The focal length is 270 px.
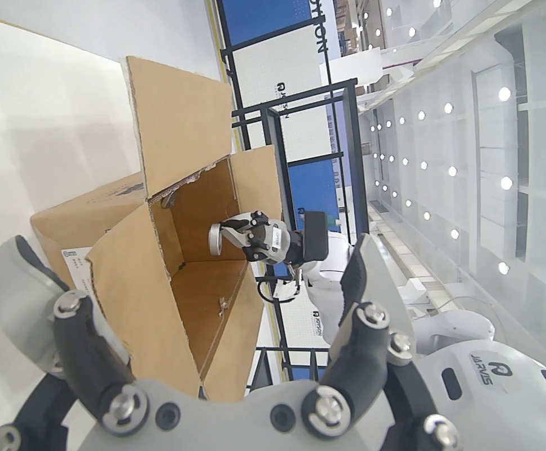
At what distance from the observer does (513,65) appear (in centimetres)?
372.9

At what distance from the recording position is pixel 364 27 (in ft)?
17.460

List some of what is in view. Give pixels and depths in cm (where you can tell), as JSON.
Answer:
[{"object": "ring", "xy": [215, 240]}, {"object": "box", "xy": [181, 121], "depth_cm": 27.2}]

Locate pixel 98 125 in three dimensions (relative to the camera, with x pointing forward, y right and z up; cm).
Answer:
(38.2, -27.2, 15.8)

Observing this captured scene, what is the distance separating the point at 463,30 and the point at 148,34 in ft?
13.759

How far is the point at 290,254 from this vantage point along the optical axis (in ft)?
1.522

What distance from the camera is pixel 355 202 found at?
1266 mm

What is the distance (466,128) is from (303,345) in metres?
4.267

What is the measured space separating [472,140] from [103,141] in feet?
18.401

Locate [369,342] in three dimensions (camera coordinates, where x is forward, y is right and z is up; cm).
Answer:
(8.1, 2.7, -3.3)

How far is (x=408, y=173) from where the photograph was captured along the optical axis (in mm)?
6269

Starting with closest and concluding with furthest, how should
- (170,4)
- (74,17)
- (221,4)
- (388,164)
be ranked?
1. (74,17)
2. (170,4)
3. (221,4)
4. (388,164)

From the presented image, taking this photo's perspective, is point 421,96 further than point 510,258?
Yes

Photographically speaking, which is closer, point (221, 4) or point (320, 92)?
point (320, 92)

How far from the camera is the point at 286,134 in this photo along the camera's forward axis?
10.581 feet

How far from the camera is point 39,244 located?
27.6 centimetres

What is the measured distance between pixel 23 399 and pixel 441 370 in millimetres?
655

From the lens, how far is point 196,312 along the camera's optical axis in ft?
1.391
